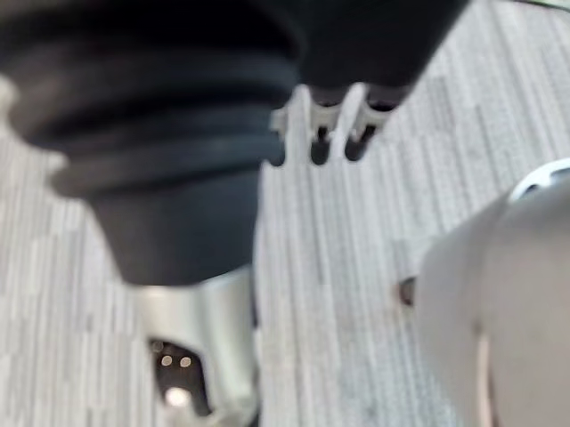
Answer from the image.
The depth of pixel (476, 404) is 158 mm.
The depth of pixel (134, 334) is 681 mm.
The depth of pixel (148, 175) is 41 mm.
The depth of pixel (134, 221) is 45 mm.
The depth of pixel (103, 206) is 45 mm.
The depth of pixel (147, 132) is 41 mm.
